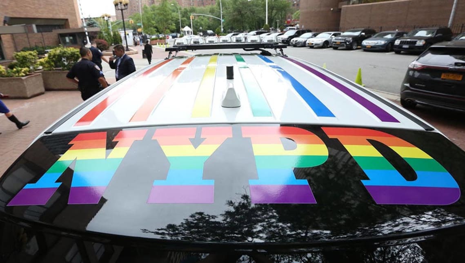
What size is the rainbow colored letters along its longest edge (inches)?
44.5 inches
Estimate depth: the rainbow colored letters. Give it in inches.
38.2 inches
